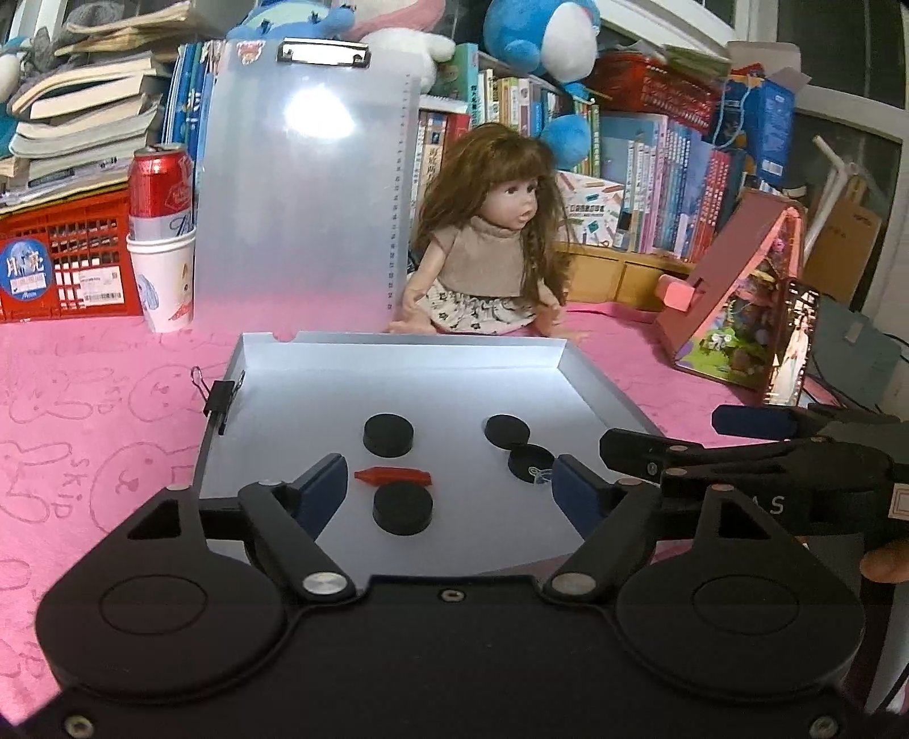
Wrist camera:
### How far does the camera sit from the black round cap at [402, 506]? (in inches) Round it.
I'd estimate 9 in.

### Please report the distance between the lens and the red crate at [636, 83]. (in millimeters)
The camera is 508 mm from the red crate at [636, 83].

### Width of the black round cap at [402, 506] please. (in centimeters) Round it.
About 3 cm across.

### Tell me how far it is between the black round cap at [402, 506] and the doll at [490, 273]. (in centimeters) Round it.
Close to 29 cm.

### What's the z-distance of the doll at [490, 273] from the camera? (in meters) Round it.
It's roughly 0.45 m from the lens.

